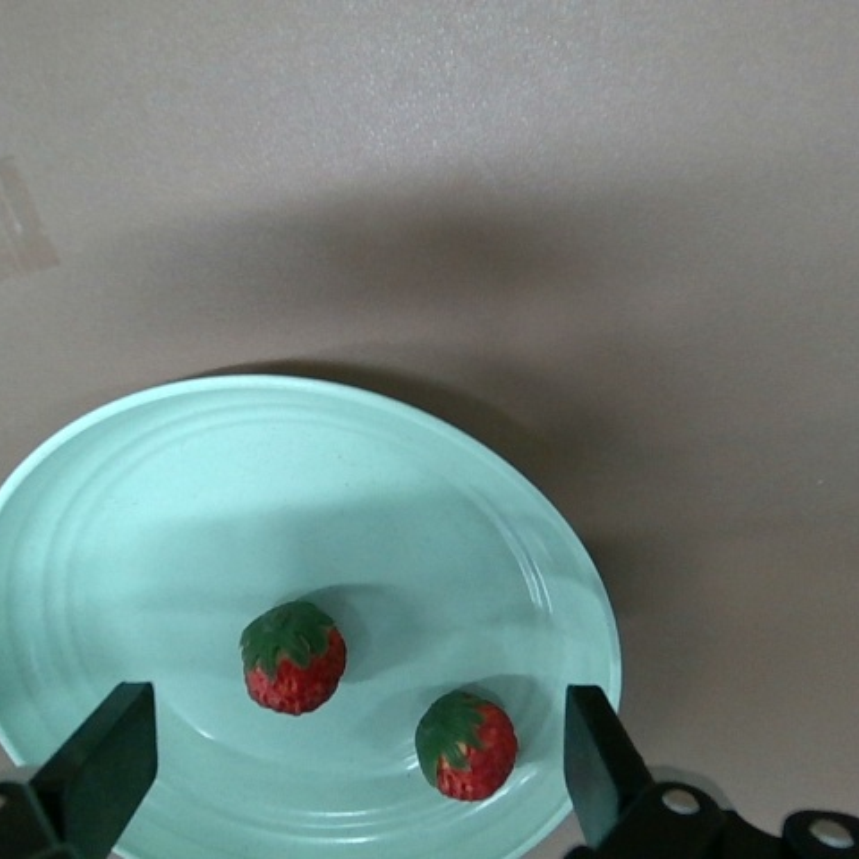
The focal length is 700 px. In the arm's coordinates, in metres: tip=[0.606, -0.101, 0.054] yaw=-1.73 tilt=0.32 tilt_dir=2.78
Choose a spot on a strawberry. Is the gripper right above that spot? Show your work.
Strawberry: at (296, 645)
Spot straight below the gripper: (384, 566)
Gap right in the image ≈ -0.024 m
Gap up in the image ≈ -0.013 m
Image right, in the arm's axes = (cos(yaw), sin(yaw)) = (cos(-1.73), sin(-1.73)) = (-0.159, -0.987)
Image up, in the arm's axes = (-sin(yaw), cos(yaw)) = (0.987, -0.159)
Move = gap right * image right + gap up * image up = -0.024 * (-0.159, -0.987) + (-0.013) * (0.987, -0.159) = (-0.009, 0.026) m
New position = tip + move = (0.606, -0.101) + (-0.009, 0.026) = (0.597, -0.075) m
Distance to move = sqrt((-0.009)^2 + 0.026^2) = 0.028 m
Lined up (within 0.02 m)? 0.028 >= 0.02, so no
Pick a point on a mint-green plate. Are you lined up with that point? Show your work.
Mint-green plate: at (204, 501)
Spot straight below the gripper: (384, 566)
Gap right in the image ≈ -0.055 m
Gap up in the image ≈ 0.022 m
Image right, in the arm's axes = (cos(yaw), sin(yaw)) = (cos(-1.73), sin(-1.73)) = (-0.159, -0.987)
Image up, in the arm's axes = (-sin(yaw), cos(yaw)) = (0.987, -0.159)
Move = gap right * image right + gap up * image up = -0.055 * (-0.159, -0.987) + 0.022 * (0.987, -0.159) = (0.030, 0.051) m
New position = tip + move = (0.606, -0.101) + (0.030, 0.051) = (0.636, -0.050) m
Distance to move = sqrt(0.030^2 + 0.051^2) = 0.059 m
Lined up (within 0.02 m)? 0.059 >= 0.02, so no
